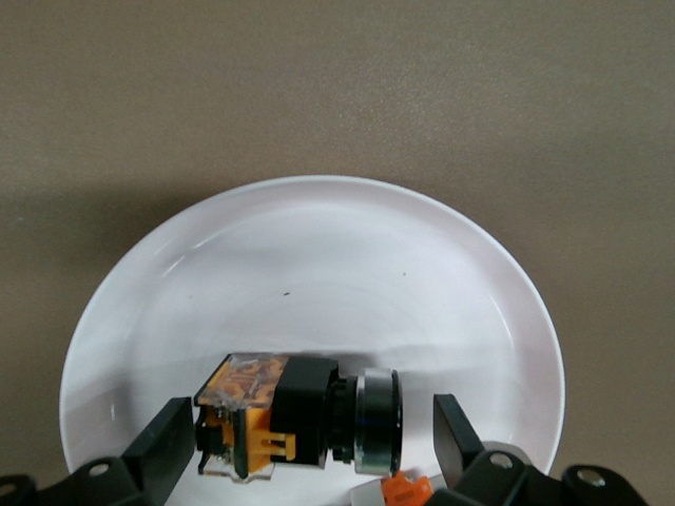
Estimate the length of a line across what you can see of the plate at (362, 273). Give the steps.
True size: about 16.5 cm
Edge pixels: (80, 321), (553, 328)
Apparent size = sqrt((553 - 80)^2 + (328 - 321)^2) = 473 px
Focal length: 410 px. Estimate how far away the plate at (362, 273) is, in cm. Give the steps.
Depth = focal length * true size / apparent size = 410 * 16.5 / 473 = 14.3 cm
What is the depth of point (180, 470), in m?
0.138
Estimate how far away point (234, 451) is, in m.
0.128
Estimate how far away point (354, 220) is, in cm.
14.8
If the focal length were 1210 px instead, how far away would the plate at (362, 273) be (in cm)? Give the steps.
Depth = focal length * true size / apparent size = 1210 * 16.5 / 473 = 42.2 cm
